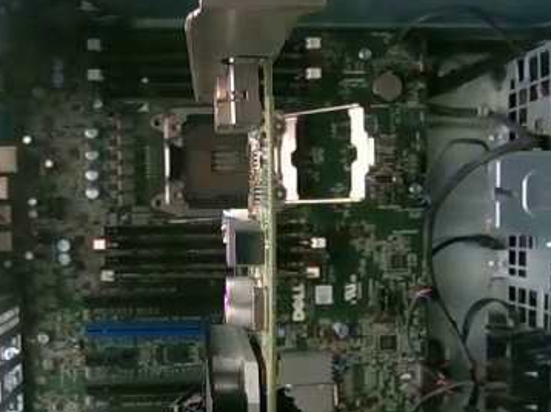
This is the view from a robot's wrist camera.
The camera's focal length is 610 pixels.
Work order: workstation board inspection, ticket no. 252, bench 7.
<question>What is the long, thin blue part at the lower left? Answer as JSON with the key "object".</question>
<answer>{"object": "expansion slot"}</answer>
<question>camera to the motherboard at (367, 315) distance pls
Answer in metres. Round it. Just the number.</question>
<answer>0.44</answer>
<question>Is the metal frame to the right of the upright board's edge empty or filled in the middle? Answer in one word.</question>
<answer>Empty</answer>
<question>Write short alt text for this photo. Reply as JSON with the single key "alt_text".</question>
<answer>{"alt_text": "Looking down into an open computer, with a circuit board held edge-on in front of the main board"}</answer>
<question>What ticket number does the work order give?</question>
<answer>Ticket no. 252</answer>
